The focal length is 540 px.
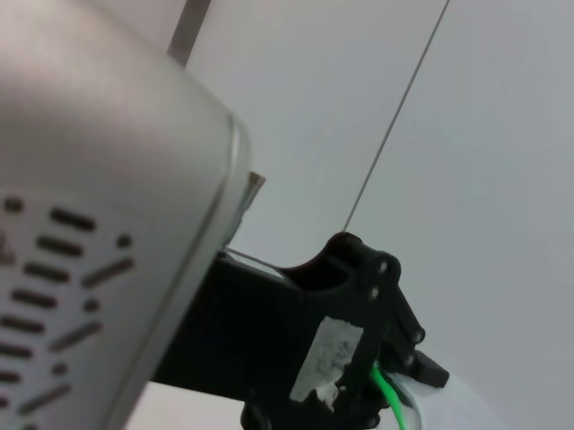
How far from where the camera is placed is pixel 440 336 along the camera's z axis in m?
0.473

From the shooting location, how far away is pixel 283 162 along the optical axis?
0.672 meters

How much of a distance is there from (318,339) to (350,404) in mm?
31

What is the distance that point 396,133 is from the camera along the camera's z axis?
0.560 m

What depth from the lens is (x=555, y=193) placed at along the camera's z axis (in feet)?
1.396

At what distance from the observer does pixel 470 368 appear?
44.7 centimetres

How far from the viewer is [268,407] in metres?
0.162

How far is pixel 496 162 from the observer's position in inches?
18.46

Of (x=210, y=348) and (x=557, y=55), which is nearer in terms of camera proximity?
(x=210, y=348)

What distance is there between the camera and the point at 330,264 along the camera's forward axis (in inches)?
6.65

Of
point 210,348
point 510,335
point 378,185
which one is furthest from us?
point 378,185

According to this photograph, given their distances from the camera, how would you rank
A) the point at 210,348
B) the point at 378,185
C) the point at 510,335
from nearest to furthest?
the point at 210,348 < the point at 510,335 < the point at 378,185

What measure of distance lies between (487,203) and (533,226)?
0.045 metres

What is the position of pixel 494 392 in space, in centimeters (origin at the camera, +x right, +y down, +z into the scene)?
(15.8, 13.9, 43.0)

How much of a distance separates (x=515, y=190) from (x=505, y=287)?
8.0 cm

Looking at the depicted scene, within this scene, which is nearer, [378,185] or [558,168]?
[558,168]

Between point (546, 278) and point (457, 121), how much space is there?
16.9cm

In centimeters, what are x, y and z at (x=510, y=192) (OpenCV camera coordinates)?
(18.0, -2.0, 45.3)

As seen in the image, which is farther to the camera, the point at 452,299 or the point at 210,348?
the point at 452,299

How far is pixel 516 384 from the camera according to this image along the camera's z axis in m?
0.419

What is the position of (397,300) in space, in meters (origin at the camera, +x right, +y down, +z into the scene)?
(0.033, 0.027, 0.174)

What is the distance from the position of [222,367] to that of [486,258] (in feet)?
1.166

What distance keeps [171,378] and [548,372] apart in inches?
13.72
